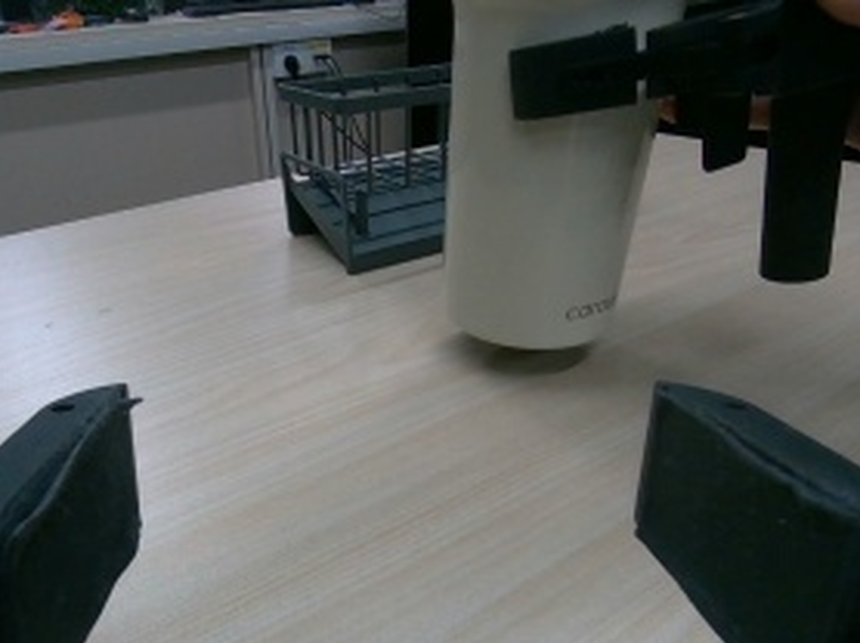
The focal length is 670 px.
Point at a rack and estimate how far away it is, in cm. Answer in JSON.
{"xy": [369, 171], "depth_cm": 46.4}
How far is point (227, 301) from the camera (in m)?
0.403
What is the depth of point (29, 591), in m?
0.069
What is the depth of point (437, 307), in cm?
38.1
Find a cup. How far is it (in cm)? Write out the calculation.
Position in the image: (536, 199)
Edge pixels: (450, 167), (645, 177)
Apparent size = sqrt((645 - 450)^2 + (177 - 167)^2) = 195 px
Physical size ≈ 7.6 cm
Distance = focal length * physical size / apparent size = 670 * 7.6 / 195 = 26.1 cm
